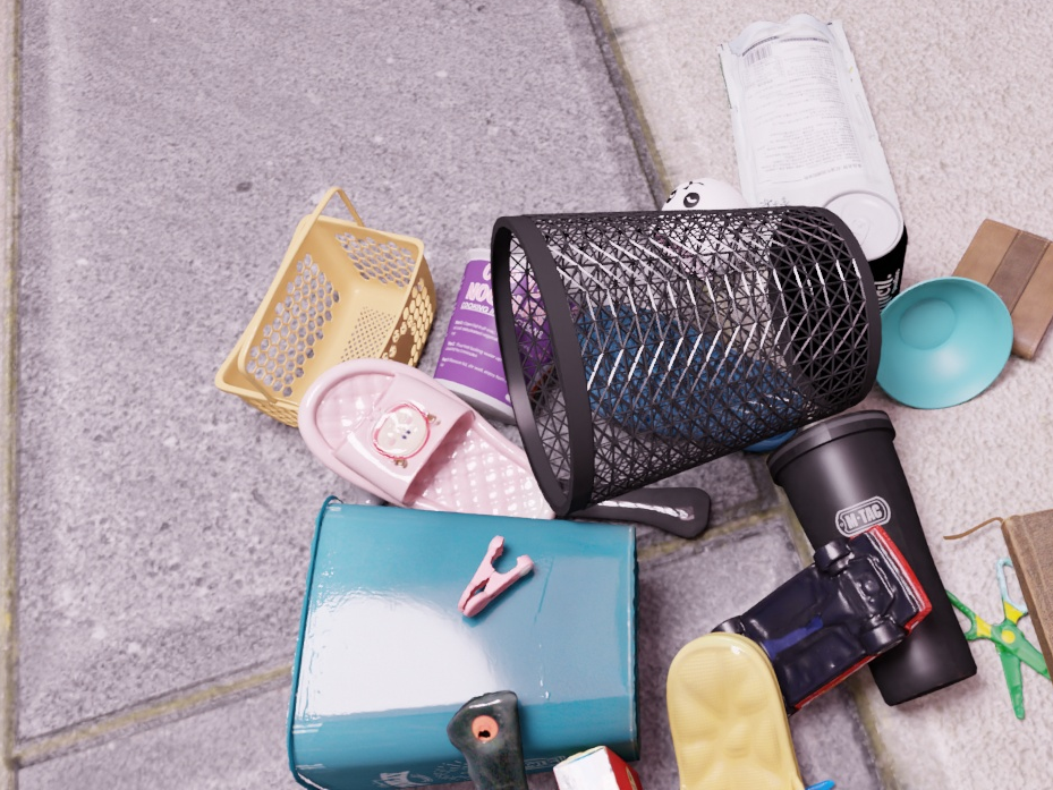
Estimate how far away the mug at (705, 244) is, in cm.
96.9
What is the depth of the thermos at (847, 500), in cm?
80.2
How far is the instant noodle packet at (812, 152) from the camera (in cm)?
102.5
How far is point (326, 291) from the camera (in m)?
0.84
